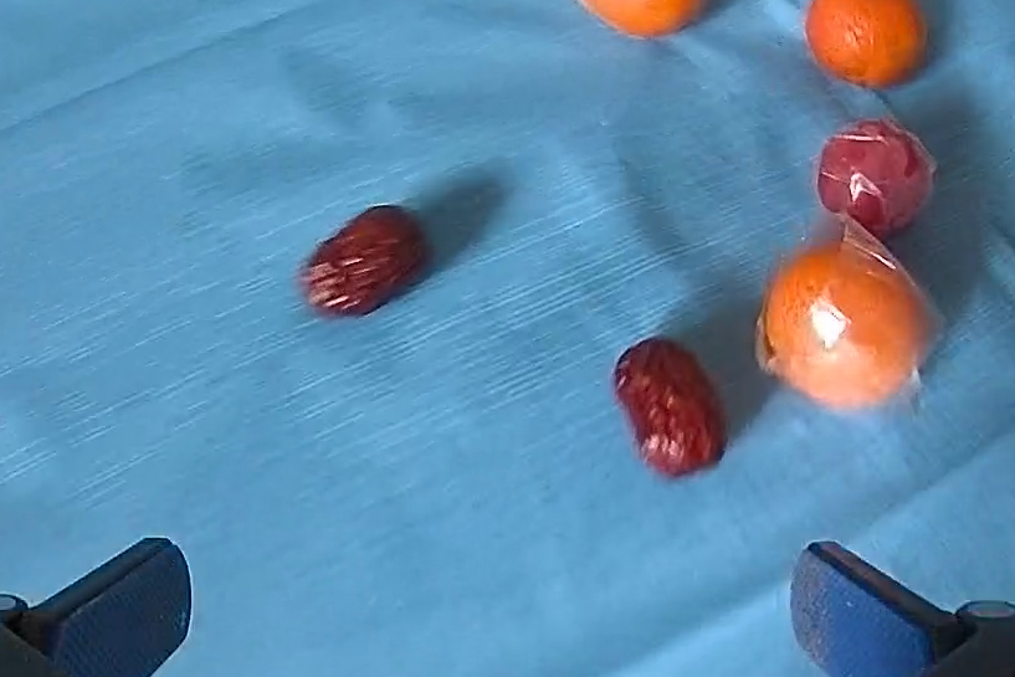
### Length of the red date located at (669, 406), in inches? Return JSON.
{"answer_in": 1.3}

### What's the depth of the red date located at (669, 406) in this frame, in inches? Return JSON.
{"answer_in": 7.8}

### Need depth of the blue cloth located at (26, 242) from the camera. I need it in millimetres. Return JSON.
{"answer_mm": 238}

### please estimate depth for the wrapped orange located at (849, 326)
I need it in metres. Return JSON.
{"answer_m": 0.191}

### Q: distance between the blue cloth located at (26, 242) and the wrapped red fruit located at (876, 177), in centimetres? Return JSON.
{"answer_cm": 23.1}

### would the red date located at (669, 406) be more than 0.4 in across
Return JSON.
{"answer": true}

